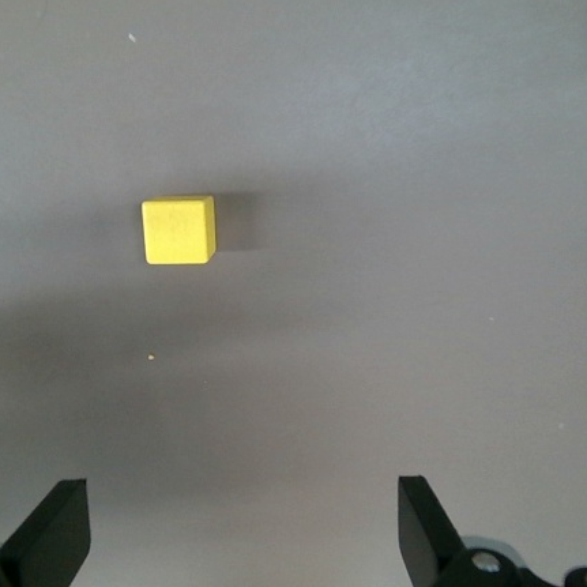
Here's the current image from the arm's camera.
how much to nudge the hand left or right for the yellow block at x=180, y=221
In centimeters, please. 6.3 cm left
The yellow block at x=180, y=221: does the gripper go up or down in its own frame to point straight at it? up
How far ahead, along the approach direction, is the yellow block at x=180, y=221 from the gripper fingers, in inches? 10.1 in
